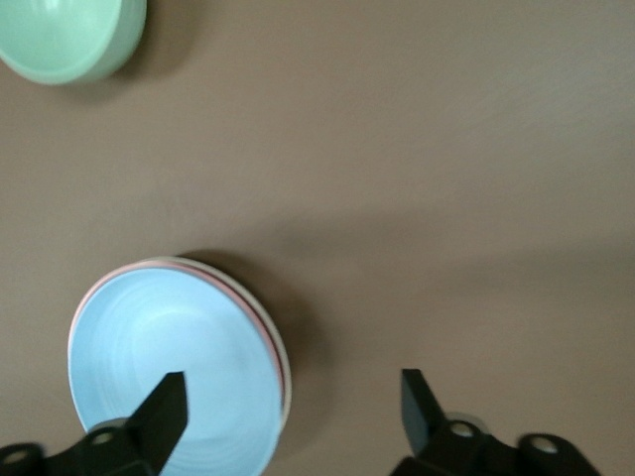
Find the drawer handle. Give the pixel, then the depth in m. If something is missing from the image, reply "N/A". N/A
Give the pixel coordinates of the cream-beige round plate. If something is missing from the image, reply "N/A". (x=285, y=366)
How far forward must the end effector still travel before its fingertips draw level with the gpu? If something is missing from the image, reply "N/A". N/A
